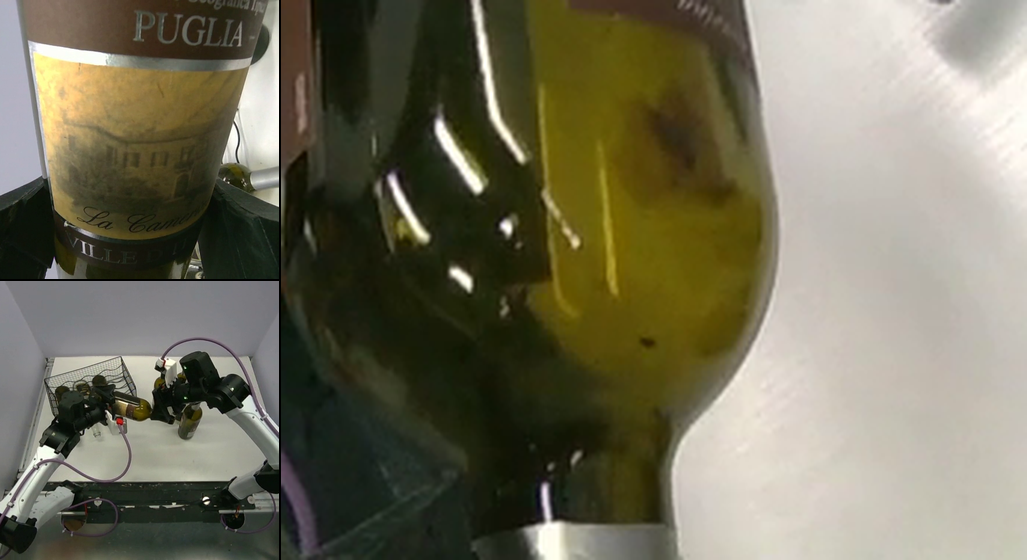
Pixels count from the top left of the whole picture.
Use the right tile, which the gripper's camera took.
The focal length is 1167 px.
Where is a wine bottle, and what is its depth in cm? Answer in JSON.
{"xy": [528, 134], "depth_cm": 14.8}
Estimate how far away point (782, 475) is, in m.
0.498
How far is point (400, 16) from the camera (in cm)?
14.9
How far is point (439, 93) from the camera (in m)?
0.148
